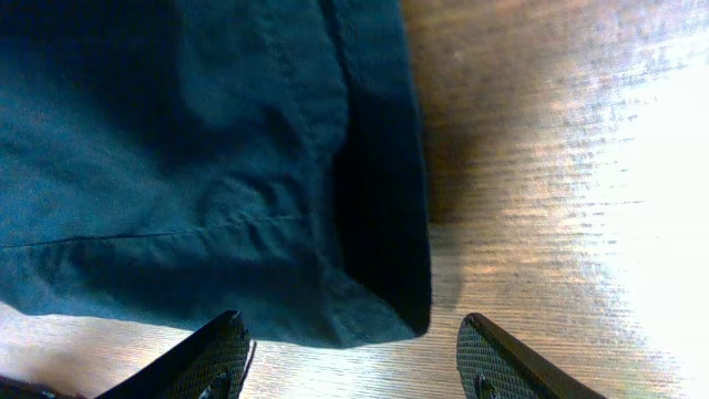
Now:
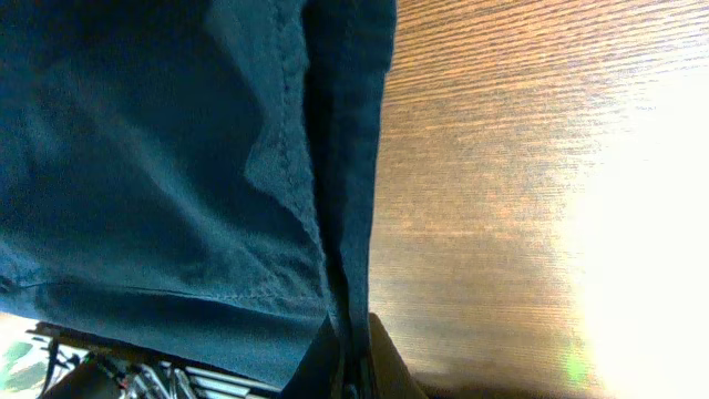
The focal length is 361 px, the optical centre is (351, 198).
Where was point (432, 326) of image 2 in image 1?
out of view
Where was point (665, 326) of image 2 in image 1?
out of view
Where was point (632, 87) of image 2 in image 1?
out of view
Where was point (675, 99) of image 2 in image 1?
out of view
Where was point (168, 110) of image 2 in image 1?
out of view
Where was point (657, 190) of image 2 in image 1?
out of view
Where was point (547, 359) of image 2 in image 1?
out of view
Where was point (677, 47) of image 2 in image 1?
out of view
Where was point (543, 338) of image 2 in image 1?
out of view
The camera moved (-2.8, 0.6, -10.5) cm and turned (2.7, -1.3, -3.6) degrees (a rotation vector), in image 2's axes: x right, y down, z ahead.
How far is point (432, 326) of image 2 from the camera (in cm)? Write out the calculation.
Match in image 1: out of view, so can't triangulate
Depth by eye ≈ 23.9 cm
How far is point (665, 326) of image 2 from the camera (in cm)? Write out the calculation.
Match in image 1: out of view, so can't triangulate
Depth by eye ≈ 17.8 cm
